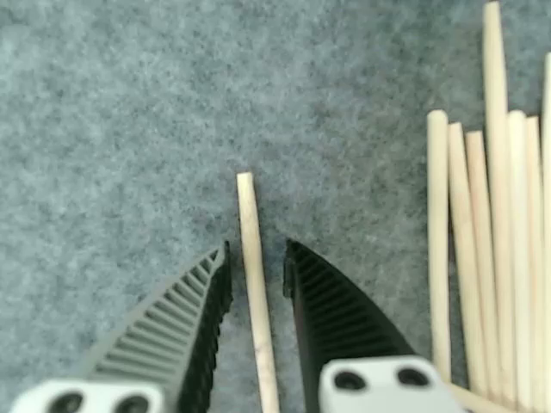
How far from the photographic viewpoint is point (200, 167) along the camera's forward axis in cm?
11.3

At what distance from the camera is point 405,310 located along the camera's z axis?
13.0cm

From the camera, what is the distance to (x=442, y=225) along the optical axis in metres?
0.13

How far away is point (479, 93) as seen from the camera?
0.398 ft

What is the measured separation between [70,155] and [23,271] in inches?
1.44

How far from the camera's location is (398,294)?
0.13 meters

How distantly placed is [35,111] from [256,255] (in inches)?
2.86

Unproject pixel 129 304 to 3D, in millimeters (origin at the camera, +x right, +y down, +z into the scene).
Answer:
(-44, 29, 118)

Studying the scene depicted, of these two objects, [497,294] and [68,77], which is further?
[497,294]

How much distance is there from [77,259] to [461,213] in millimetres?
119

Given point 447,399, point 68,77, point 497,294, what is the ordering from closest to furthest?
point 447,399 < point 68,77 < point 497,294

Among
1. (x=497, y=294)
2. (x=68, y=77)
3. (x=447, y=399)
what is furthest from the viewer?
(x=497, y=294)

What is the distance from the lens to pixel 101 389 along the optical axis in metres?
0.07

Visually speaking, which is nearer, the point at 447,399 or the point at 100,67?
the point at 447,399

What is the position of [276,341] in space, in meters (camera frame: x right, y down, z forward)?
(0.001, 0.043, 0.126)

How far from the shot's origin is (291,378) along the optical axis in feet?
0.42

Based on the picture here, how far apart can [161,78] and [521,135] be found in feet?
0.36

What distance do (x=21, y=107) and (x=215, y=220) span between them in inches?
2.36

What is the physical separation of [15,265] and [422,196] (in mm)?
124

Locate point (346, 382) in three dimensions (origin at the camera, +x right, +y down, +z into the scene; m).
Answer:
(0.014, 0.034, 0.075)

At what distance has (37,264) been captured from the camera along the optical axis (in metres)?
0.11

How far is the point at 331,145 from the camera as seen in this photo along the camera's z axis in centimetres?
11.8

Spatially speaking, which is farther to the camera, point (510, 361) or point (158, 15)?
point (510, 361)
